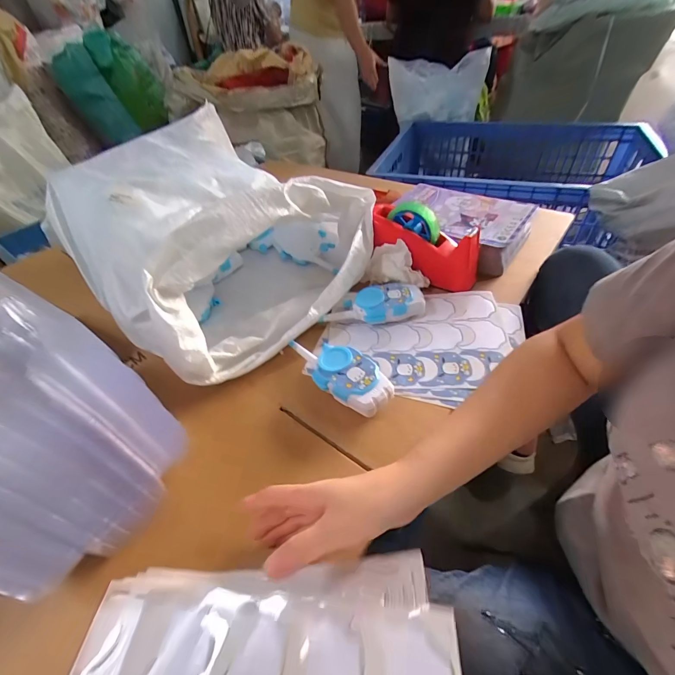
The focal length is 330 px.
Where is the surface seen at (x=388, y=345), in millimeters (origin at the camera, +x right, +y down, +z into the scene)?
(74, 12, 489)

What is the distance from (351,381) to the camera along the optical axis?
15.96 inches

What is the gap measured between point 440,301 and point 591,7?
1822 millimetres

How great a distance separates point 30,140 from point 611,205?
1.594 metres

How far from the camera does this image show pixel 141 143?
0.646 meters

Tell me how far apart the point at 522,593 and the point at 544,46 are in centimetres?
225.7

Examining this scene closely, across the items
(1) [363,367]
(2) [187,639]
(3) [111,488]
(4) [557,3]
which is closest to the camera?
(2) [187,639]

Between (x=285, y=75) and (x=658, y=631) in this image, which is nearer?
(x=658, y=631)

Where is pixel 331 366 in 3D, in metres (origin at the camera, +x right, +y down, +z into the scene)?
(-0.008, 0.036, 0.424)

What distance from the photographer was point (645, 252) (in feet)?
2.555

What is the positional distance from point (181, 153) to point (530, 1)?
2299mm

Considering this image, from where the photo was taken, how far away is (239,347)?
46.8cm

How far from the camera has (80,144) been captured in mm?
1513

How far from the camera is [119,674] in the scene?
25.8 cm

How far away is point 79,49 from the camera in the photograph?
49.98 inches

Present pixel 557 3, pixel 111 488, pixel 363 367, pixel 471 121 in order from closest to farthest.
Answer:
pixel 111 488 < pixel 363 367 < pixel 471 121 < pixel 557 3

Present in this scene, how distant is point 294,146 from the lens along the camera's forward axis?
56.38 inches

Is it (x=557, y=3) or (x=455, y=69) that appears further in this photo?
(x=557, y=3)

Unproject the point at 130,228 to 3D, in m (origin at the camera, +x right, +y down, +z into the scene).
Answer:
(-0.295, -0.154, 0.474)

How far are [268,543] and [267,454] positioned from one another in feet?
0.310

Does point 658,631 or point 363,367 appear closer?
point 658,631

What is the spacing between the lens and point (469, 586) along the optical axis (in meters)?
0.314

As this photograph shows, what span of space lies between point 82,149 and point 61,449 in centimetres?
184.5
